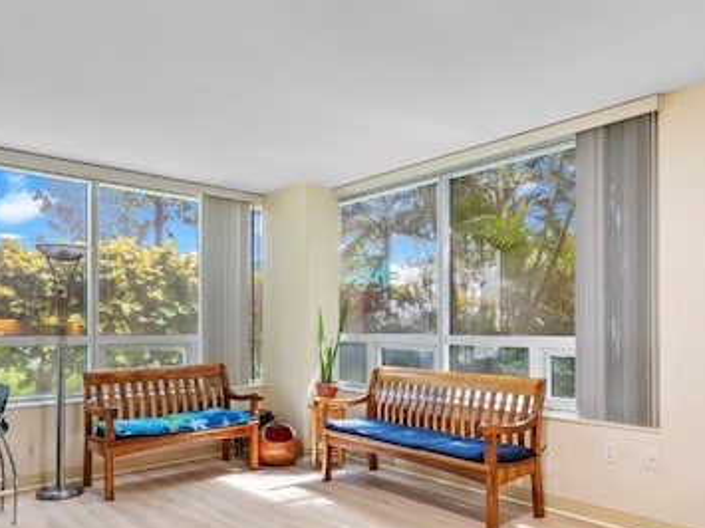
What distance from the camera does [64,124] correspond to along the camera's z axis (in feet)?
12.1

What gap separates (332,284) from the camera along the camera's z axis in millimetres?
5240

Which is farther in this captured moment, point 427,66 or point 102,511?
point 102,511

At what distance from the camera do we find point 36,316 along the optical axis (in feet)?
14.3

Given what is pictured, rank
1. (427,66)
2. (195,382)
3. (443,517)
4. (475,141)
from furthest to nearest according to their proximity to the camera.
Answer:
1. (195,382)
2. (475,141)
3. (443,517)
4. (427,66)

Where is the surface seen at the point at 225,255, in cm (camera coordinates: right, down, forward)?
(-113, -6, 525)

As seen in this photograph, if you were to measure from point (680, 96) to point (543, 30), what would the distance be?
1147 mm

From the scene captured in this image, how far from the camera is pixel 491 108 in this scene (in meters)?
3.38

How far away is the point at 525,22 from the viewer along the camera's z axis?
8.06 ft

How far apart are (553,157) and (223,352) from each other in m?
3.16

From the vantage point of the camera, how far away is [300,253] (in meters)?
5.11

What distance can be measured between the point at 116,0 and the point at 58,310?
2.80 metres

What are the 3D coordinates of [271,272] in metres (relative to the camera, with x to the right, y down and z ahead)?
(-0.75, 0.10, 5.44)

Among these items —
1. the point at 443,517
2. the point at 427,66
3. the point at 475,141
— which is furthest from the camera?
the point at 475,141

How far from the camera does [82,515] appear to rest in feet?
11.4

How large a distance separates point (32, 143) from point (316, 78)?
2240 millimetres

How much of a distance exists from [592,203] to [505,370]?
4.15 ft

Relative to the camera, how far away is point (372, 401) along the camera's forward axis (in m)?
4.46

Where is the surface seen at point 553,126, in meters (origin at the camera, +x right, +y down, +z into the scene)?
(1.24, -0.83, 3.64)

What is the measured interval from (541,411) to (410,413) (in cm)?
105

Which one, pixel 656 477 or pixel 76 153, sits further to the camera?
pixel 76 153

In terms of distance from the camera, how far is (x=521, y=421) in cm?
344

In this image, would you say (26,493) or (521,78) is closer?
(521,78)
